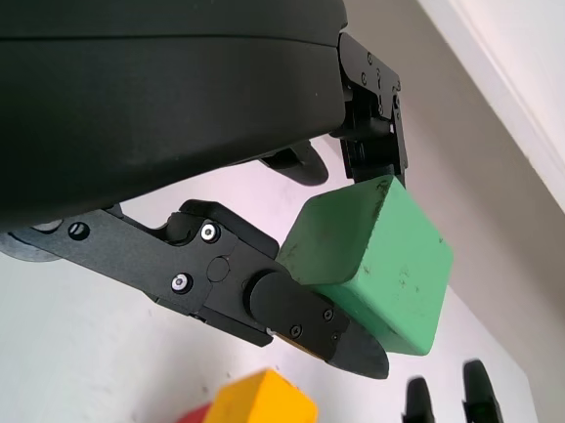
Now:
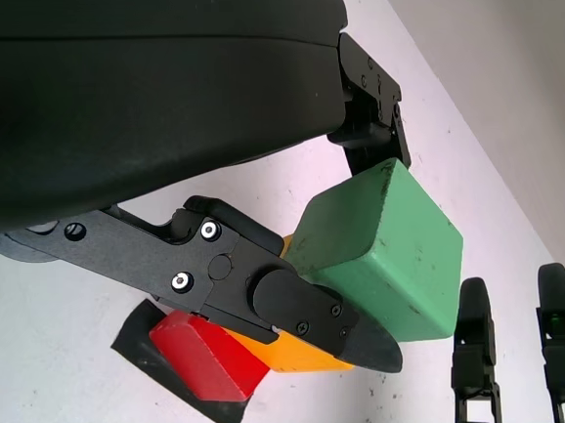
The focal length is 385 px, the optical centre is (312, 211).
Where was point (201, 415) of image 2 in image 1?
out of view
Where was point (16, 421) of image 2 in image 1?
out of view
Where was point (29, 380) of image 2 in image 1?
out of view
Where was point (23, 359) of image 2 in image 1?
out of view
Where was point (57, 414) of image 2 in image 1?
out of view
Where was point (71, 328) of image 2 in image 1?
out of view
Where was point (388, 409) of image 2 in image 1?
out of view
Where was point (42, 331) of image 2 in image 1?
out of view
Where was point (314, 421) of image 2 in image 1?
out of view
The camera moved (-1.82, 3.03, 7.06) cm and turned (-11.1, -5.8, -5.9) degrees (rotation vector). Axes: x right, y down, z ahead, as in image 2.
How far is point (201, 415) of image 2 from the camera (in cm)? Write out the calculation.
In image 1: out of view, so can't triangulate
Estimated depth: about 21.5 cm
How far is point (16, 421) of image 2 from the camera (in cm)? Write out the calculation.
In image 1: out of view, so can't triangulate
Estimated depth: about 15.9 cm
